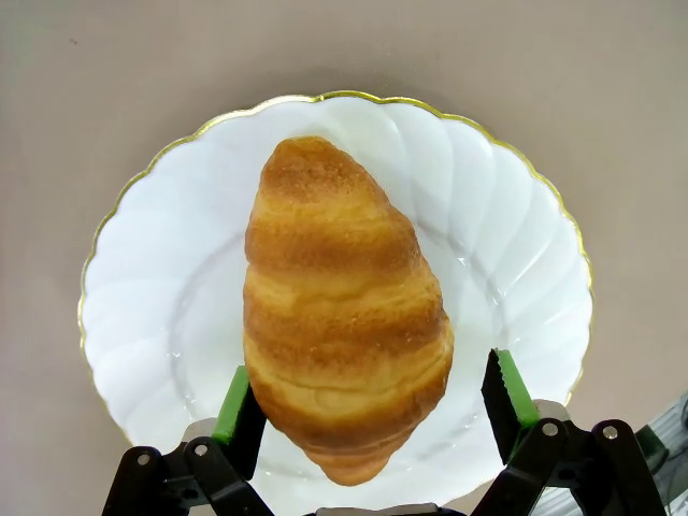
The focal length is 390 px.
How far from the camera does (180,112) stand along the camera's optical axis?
12.1 cm

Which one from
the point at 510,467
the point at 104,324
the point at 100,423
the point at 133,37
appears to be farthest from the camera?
the point at 100,423

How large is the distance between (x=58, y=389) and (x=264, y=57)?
198mm

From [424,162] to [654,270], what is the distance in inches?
5.78

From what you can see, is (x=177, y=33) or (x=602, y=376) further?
(x=602, y=376)

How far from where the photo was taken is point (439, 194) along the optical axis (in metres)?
0.12

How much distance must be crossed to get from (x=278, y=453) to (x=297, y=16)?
0.19m

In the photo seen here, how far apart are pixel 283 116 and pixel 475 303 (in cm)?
9.8

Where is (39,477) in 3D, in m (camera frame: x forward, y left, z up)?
(0.206, 0.243, -0.170)

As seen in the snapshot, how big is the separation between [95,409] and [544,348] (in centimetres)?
23.0

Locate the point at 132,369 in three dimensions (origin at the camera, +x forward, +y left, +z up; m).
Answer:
(0.146, 0.090, -0.045)

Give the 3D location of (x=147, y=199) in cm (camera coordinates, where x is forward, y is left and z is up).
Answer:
(11.7, 6.5, 2.1)

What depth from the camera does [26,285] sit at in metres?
0.14

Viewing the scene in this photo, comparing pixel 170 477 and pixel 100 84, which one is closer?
pixel 170 477

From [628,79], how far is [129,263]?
8.39 inches

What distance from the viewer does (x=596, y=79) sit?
121 millimetres

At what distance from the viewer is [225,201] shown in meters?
0.12

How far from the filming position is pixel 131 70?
11.3 cm

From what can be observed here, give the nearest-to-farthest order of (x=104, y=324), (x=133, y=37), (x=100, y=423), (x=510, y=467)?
(x=510, y=467)
(x=133, y=37)
(x=104, y=324)
(x=100, y=423)

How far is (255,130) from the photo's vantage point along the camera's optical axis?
111 mm

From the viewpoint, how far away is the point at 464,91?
0.12 metres

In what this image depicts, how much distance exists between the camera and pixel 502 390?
11.8 cm

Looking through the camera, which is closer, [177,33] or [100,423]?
[177,33]
